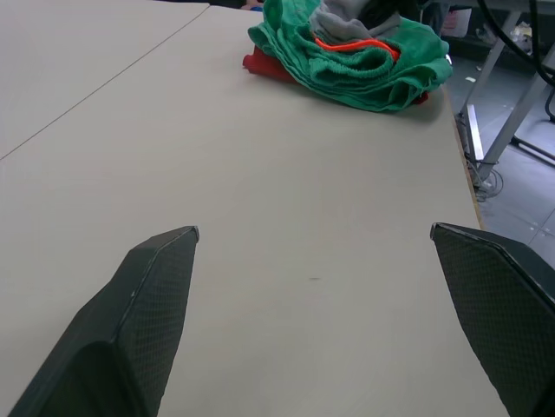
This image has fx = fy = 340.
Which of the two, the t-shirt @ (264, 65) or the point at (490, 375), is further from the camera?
t-shirt @ (264, 65)
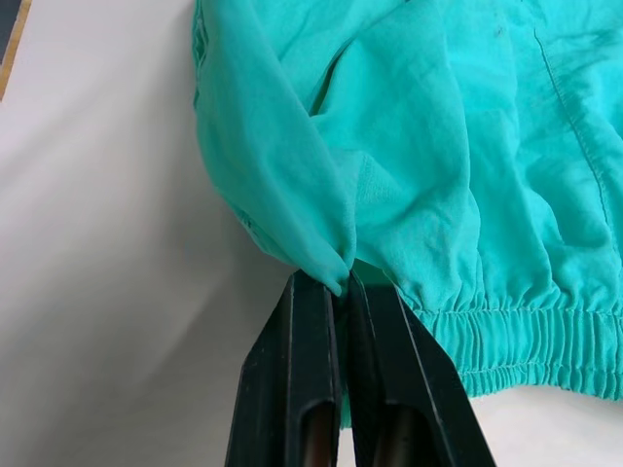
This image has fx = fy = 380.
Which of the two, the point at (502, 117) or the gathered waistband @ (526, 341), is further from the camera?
point at (502, 117)
